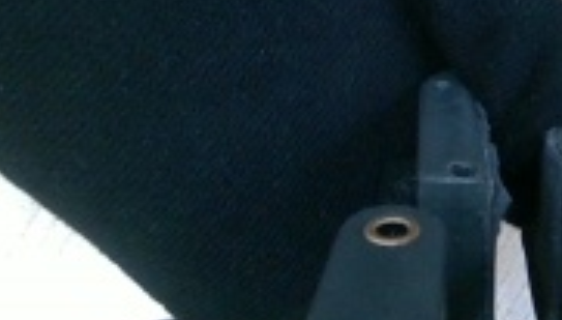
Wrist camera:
Question: What's the z-distance of the folded cloth at (178, 10) from the camera in millimeters? Roughly is fine.
Answer: 87 mm

Question: what's the real distance the spot at pixel (436, 63) to the folded cloth at (178, 10)
(Unit: millimeters) Roughly is fine.
Answer: 35 mm

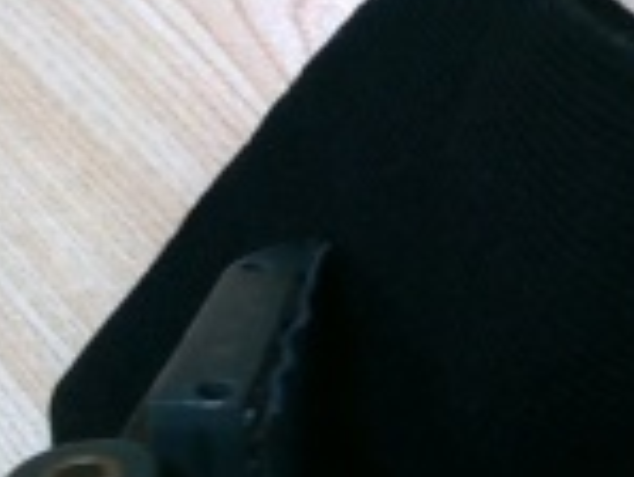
Question: What's the z-distance of the black folded cloth at (538, 232) from the camera in millimeters? Roughly is fine.
Answer: 79 mm

Question: what's the real distance the spot at pixel (227, 91) to the black folded cloth at (538, 232)
(Unit: millimeters) Roughly is fine.
Answer: 77 mm

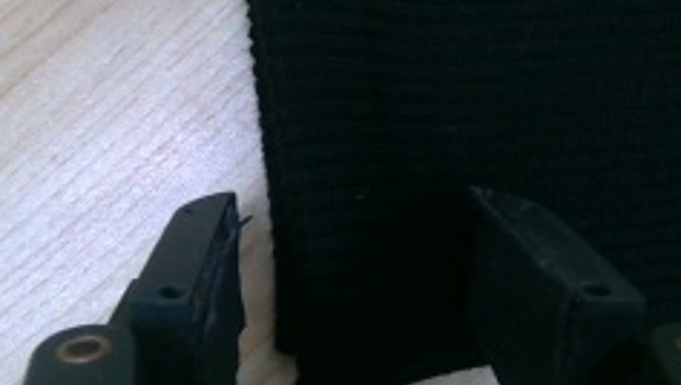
Question: What's the z-distance of the ribbed cuff at (576, 79) from the camera in millimeters? Roughly is fine.
Answer: 122 mm

Question: what's the real distance the ribbed cuff at (576, 79) to the spot at pixel (541, 237)
(Unit: millimeters) Roughly is fine.
Answer: 51 mm

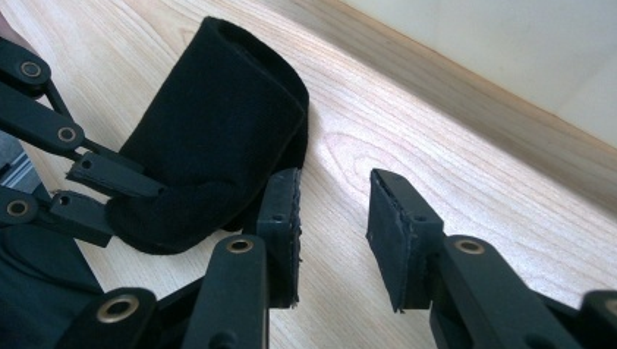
Question: What's the z-distance of the desk at (452, 153) from the camera in millimeters? Roughly is fine.
Answer: 137 mm

Question: what's the real distance the desk at (452, 153) to the spot at pixel (597, 299)
(Unit: millimeters) Roughly is fine.
Answer: 93 mm

